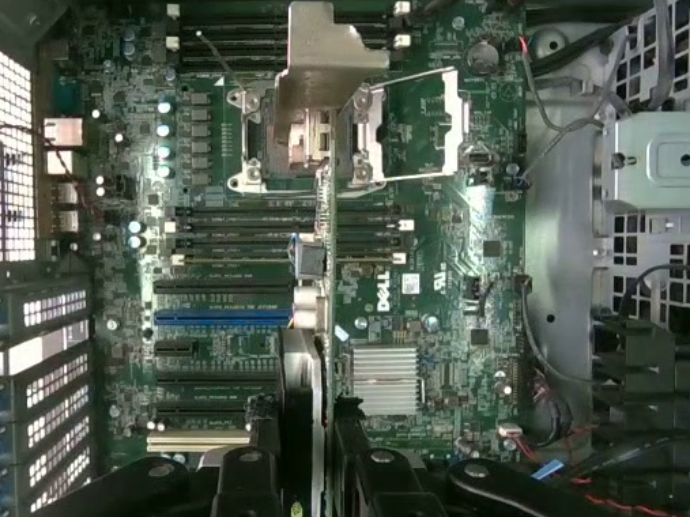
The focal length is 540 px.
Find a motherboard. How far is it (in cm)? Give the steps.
Location: (200, 214)
Endpoints: (74, 237), (522, 226)
Size in the image = sqrt((522 - 74)^2 + (237 - 226)^2) = 448 px
Real size ≈ 29.7 cm
Depth = focal length * real size / size in the image = 540 * 29.7 / 448 = 35.8 cm
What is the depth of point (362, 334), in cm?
35.7
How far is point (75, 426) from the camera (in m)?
0.33
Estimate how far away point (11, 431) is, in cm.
25.3
